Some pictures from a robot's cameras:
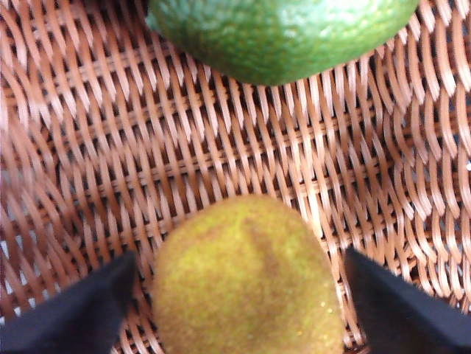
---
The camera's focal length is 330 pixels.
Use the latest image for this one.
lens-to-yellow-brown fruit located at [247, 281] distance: 4 inches
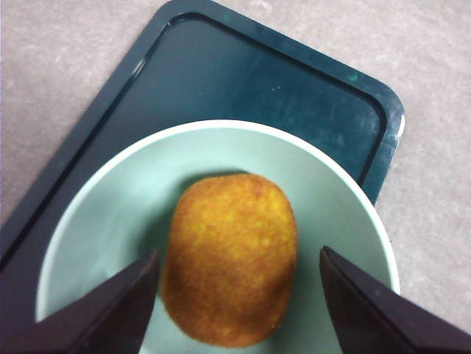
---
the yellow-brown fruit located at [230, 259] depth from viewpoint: 5 inches
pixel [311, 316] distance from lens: 6 inches
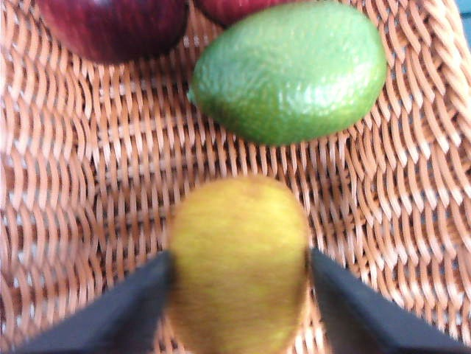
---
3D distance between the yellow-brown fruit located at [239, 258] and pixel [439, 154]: 4 inches
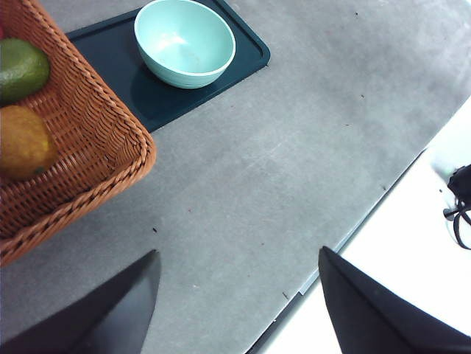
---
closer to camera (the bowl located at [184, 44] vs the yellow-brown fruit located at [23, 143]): The yellow-brown fruit
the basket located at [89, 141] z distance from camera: 14 inches
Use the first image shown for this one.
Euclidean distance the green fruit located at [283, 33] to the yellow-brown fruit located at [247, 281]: 3 inches
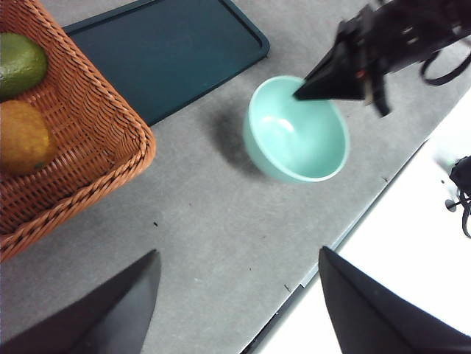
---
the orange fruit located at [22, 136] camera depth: 12 inches
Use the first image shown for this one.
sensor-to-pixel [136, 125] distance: 5 inches
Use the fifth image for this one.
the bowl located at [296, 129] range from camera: 17 inches
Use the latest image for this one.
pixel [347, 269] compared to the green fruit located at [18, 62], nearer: Pixel [347, 269]
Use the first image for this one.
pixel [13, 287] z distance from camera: 4 inches
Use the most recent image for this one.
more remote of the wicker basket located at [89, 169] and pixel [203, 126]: Pixel [203, 126]
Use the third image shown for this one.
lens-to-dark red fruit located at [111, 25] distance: 5 inches
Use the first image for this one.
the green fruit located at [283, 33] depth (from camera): 3 inches
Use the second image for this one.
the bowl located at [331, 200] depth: 5 inches
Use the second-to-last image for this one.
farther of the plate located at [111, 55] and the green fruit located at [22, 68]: The plate
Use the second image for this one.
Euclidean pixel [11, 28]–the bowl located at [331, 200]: 9 inches
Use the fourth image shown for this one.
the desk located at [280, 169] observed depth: 17 inches
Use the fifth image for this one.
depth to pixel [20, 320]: 11 inches
